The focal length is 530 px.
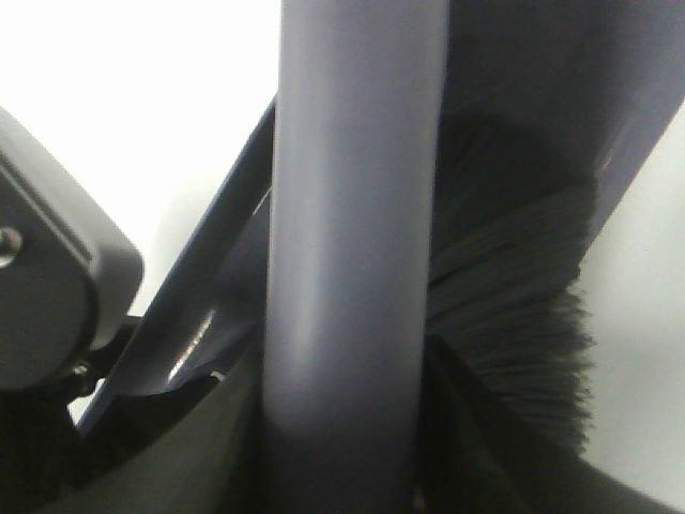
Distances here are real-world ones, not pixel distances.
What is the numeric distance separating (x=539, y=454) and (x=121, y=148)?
223 millimetres

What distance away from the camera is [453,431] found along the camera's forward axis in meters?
0.086

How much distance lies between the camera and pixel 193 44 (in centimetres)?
21.7

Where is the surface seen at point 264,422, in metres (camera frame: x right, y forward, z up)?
(-0.014, 0.096, -0.033)

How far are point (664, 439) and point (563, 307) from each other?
39mm

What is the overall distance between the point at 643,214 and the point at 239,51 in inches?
5.87

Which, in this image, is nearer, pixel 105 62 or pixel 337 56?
pixel 337 56

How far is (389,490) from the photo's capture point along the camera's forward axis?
0.091 m

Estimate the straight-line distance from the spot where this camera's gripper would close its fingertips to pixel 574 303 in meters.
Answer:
0.069

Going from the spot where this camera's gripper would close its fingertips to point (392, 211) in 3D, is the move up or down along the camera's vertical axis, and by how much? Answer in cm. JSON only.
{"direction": "up", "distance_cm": 3.6}

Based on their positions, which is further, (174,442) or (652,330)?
(652,330)

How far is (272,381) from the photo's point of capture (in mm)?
92

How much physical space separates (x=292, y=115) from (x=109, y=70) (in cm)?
19.2

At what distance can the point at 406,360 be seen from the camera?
9.1 centimetres

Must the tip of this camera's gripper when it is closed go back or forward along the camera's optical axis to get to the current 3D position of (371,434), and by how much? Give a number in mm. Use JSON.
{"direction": "back", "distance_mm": 31}

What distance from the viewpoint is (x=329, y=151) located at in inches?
3.36

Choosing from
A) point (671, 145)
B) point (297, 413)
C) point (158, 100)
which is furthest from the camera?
point (158, 100)

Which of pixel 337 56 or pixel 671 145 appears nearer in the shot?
pixel 337 56

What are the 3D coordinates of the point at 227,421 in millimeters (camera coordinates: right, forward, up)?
(-18, 83, -28)

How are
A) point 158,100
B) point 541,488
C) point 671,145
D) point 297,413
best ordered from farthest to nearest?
point 158,100
point 671,145
point 297,413
point 541,488

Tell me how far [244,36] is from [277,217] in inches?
5.33

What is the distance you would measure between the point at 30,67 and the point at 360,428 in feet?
0.902

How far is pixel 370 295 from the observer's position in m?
0.087

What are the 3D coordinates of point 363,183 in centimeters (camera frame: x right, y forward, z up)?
(0.3, 8.5, 0.9)

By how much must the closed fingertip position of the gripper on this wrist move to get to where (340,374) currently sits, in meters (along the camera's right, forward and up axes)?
(-0.001, -0.033, 0.009)

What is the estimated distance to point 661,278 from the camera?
135mm

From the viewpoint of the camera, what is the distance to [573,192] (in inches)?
5.73
